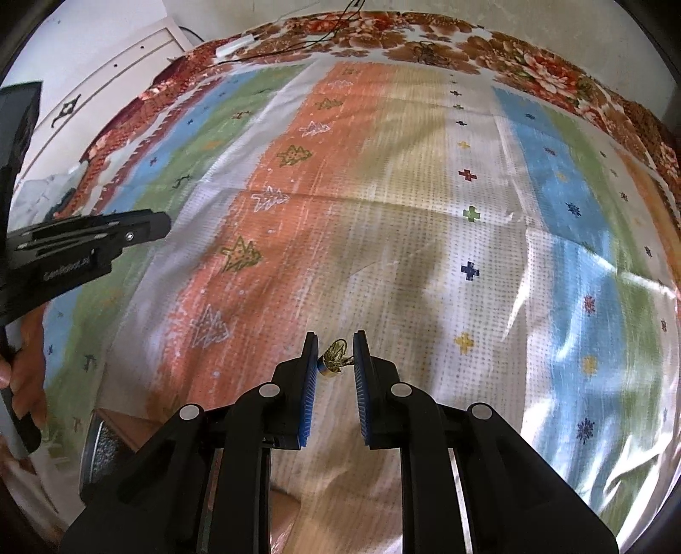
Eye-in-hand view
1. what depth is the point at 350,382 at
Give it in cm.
Approximately 16.4 centimeters.
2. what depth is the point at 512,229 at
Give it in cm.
Approximately 19.6 centimeters.
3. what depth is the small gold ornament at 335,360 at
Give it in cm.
Approximately 11.7 centimeters.
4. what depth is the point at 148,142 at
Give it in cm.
Approximately 37.1 centimeters.
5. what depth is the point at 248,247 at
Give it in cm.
Approximately 22.2 centimeters.
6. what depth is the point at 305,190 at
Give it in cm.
Approximately 24.6 centimeters.
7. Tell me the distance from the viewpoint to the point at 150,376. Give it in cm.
Approximately 17.2 centimeters.
